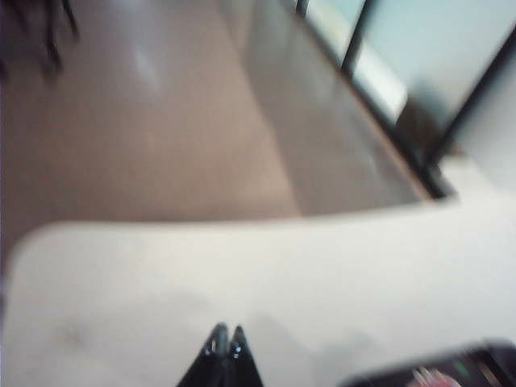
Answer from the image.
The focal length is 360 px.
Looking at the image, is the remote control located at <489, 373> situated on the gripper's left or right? Right
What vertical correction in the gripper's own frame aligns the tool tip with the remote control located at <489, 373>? Down: 0.237 m
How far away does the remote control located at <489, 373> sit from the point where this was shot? 0.347 m
